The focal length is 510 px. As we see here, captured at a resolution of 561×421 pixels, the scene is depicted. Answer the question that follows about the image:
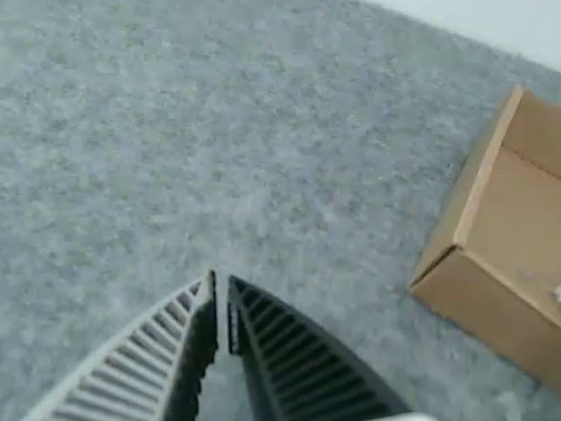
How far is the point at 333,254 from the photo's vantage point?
23.3 cm

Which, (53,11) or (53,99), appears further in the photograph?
(53,11)

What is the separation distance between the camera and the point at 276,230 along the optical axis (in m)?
0.233

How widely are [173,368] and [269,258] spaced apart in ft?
0.440

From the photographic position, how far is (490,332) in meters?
0.217

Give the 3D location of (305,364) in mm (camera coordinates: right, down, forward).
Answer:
(5, 29, 94)

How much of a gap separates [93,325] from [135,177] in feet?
0.242

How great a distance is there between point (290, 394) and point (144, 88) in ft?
0.733

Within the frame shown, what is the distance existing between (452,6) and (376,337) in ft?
1.153

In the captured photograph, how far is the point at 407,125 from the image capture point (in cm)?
34.8

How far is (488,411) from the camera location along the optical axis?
0.205 meters

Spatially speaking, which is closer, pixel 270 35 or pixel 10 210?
pixel 10 210

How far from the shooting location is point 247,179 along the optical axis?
0.248 metres

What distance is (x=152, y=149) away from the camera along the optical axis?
24.4cm

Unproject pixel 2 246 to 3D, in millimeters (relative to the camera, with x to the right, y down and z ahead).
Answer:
(-106, 14, 193)

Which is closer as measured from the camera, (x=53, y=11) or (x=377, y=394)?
(x=377, y=394)

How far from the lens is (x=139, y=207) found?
0.221 meters

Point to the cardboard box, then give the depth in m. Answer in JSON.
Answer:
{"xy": [496, 294], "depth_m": 0.202}
